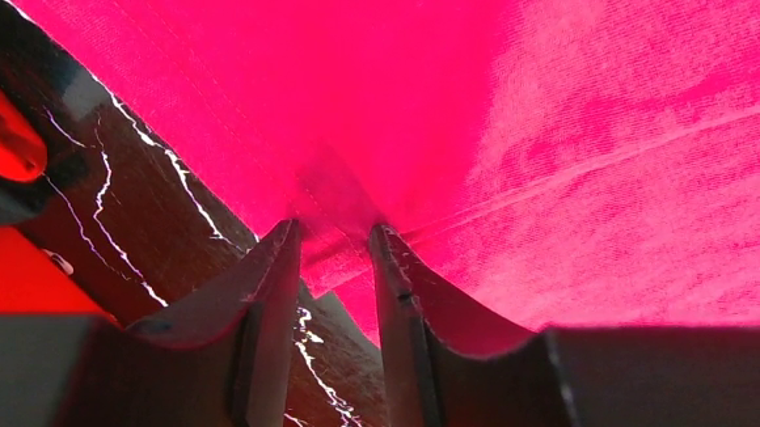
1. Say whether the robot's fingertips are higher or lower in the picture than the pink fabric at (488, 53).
Lower.
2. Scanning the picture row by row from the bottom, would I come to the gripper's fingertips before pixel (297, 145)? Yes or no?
Yes.
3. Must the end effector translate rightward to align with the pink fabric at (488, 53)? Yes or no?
Yes.
